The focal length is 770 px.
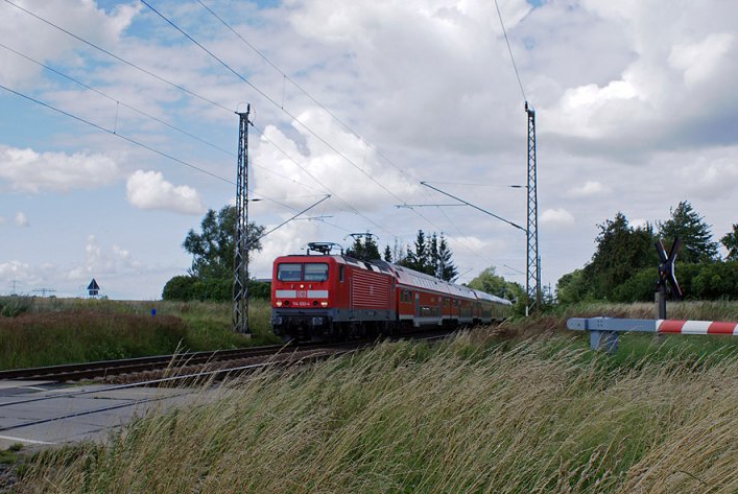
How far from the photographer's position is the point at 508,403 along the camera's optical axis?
5683 millimetres

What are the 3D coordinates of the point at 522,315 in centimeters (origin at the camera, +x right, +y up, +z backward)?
(679, -305, -3412)

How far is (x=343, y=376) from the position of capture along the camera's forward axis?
8.60 m

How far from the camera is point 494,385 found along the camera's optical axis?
7030 mm

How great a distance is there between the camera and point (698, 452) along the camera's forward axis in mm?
4813

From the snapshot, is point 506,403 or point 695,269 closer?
point 506,403

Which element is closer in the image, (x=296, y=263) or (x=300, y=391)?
(x=300, y=391)

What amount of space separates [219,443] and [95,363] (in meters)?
14.9

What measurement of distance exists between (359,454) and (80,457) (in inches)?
74.7

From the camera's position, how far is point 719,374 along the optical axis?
7.24 meters

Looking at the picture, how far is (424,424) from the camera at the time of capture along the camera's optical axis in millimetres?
5656

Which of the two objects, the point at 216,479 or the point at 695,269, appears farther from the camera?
the point at 695,269

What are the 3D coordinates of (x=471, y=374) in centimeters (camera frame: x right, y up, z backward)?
(96, -119, -723)

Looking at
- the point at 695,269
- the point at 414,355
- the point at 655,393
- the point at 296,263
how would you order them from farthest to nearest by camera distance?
the point at 695,269
the point at 296,263
the point at 414,355
the point at 655,393

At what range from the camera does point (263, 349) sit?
2518 cm

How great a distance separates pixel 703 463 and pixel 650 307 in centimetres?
3188

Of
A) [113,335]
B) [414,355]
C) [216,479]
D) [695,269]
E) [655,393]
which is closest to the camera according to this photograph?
[216,479]

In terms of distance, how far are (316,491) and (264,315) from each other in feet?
105

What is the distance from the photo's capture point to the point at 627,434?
5.67 m

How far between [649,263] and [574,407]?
244 ft

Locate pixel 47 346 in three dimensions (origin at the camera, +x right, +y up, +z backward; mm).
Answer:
(-8634, -2665, -20791)

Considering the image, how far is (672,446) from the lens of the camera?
15.2ft

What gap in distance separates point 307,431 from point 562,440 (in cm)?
185
